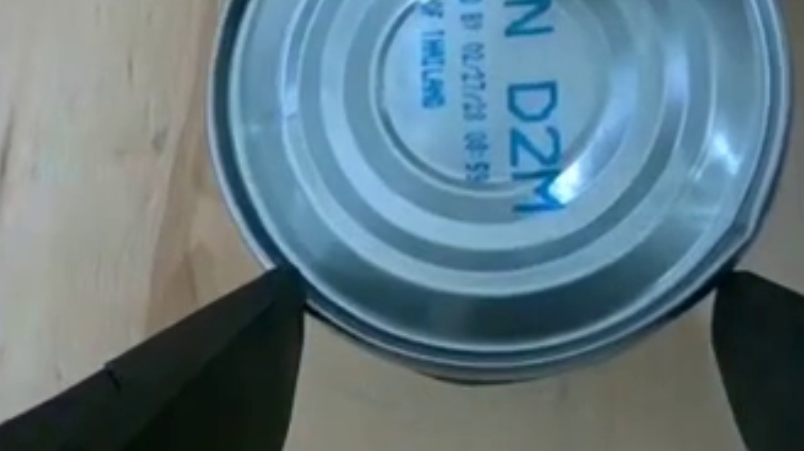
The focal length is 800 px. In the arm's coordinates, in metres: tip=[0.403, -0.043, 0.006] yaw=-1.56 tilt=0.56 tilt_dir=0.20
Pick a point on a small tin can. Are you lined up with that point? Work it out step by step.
Small tin can: pixel (503, 94)
Where the gripper would land: (514, 300)
Error right in the image ~ 0.000 m
Error up in the image ~ 0.024 m
Image right, in the arm's axes = (cos(yaw), sin(yaw)) = (cos(-1.56), sin(-1.56)) = (0.011, -1.000)
Image up, in the arm's axes = (-sin(yaw), cos(yaw)) = (1.000, 0.011)
Move = error right * image right + error up * image up = 0.000 * (0.011, -1.000) + 0.024 * (1.000, 0.011) = (0.024, 0.000) m
Goal = tip + move = (0.403, -0.043) + (0.024, 0.000) = (0.427, -0.043) m
Length of the move = sqrt(0.024**2 + 0.000**2) = 0.024 m
Lined up (within 0.02 m)? 0.024 >= 0.02, so no
